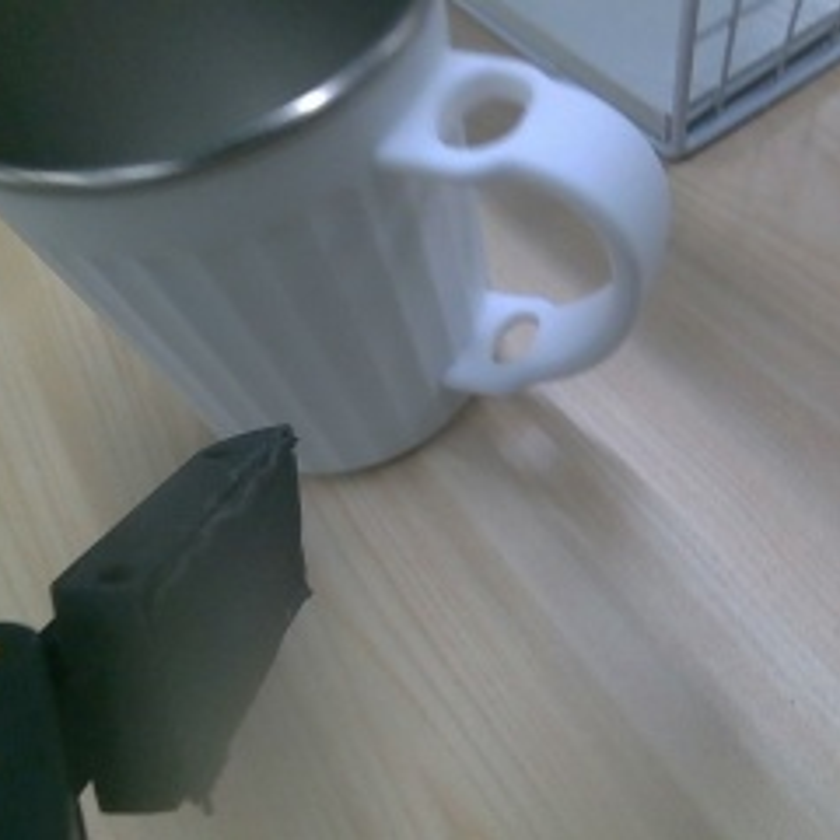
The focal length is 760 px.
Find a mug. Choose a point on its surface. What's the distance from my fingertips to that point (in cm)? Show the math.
Where the fingertips would meet: at (580, 463), depth ≈ 11.2 cm
Mug: at (236, 225), depth ≈ 11.0 cm
Ahead = object depth - fingertip depth = 11.0 - 11.2 = -0.2 cm
Right of the fingertips ≈ -5.0 cm
Down from the fingertips ≈ -3.5 cm
Distance = √(ahead² + right² + down²) = √((-0.2)² + (-5.0)² + (-3.5)²) = 6.1 cm
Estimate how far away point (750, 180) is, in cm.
22.2
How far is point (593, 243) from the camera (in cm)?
21.7
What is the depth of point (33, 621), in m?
0.177
